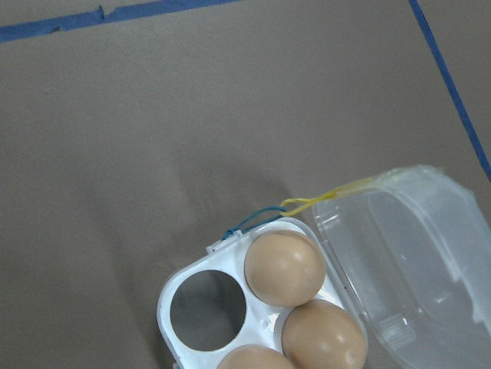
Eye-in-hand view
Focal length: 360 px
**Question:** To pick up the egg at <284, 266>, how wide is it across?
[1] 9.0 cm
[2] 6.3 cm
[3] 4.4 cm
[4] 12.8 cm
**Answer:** 3

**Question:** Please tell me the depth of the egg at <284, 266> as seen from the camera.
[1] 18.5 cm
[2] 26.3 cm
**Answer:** 1

